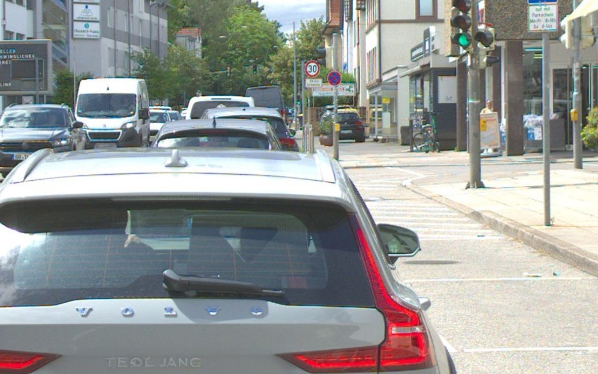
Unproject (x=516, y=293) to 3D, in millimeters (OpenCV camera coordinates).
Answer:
(1862, 904, 17487)

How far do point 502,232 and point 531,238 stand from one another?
3.95 ft

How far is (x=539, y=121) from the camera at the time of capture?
51018mm

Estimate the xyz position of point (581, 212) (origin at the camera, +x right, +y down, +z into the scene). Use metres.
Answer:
(3.60, 0.32, 26.03)

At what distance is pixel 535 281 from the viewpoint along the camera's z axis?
18675mm

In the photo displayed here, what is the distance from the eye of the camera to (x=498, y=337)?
14360 millimetres

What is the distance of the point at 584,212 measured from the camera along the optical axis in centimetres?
2622

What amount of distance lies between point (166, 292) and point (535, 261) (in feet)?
42.8

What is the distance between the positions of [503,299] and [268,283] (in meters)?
9.65

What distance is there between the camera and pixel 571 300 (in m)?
16.9

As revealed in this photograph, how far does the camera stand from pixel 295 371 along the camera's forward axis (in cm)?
588

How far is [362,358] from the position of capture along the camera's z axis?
5.88 meters

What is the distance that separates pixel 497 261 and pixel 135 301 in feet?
48.9

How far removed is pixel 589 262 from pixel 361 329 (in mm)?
14386

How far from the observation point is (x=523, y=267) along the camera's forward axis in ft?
65.8

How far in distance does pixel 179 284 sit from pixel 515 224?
17.4 metres

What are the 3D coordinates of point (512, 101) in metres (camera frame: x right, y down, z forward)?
(5.75, -2.28, 55.15)

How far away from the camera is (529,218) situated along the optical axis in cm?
2525
